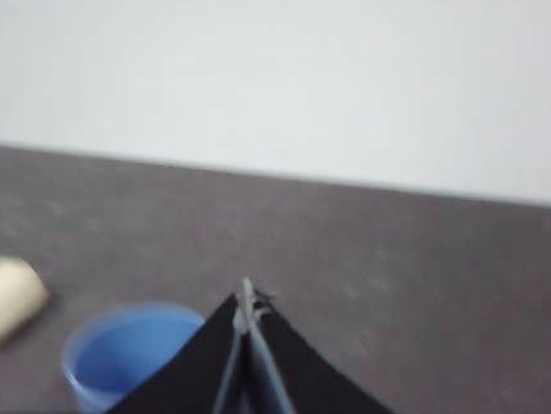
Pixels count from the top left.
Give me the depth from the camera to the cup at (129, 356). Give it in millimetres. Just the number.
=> 381
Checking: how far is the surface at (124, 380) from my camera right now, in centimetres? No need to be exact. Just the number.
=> 39
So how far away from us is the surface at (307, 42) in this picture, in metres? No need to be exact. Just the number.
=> 0.72
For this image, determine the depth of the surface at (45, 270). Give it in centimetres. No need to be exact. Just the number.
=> 59
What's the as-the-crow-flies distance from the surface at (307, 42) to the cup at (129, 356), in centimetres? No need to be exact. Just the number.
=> 48
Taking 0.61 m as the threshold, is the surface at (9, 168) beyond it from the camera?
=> yes
